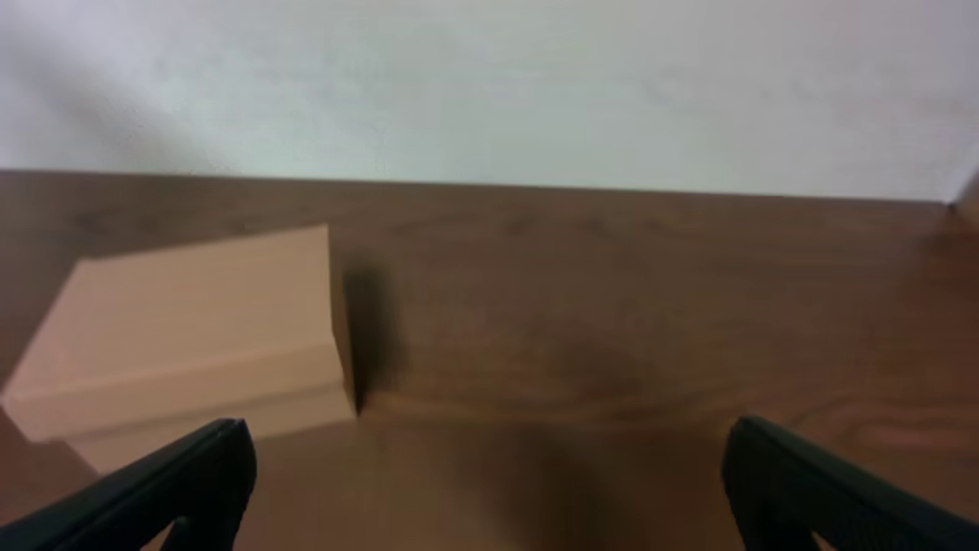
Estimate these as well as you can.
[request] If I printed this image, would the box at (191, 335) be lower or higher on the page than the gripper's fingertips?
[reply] higher
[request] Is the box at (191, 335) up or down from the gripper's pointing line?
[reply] down
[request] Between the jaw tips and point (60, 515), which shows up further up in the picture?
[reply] the jaw tips
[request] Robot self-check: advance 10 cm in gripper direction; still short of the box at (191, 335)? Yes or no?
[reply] yes
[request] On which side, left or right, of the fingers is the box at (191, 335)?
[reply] left
